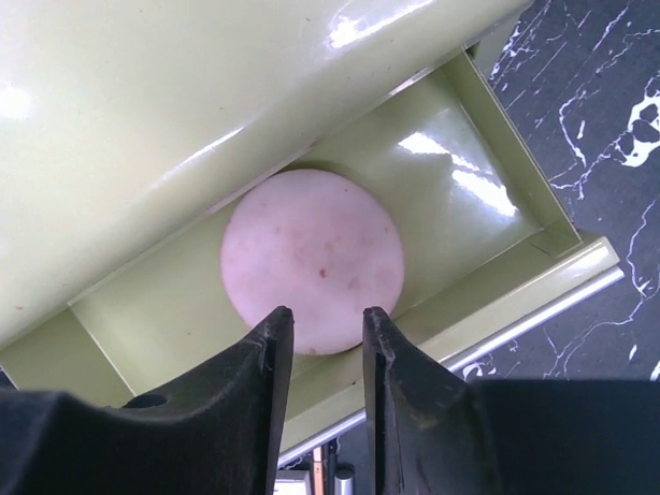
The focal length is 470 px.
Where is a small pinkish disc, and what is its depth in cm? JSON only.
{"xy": [312, 246], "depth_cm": 21.1}
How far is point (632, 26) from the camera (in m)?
0.263
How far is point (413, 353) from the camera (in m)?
0.101
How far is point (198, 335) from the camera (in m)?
0.244
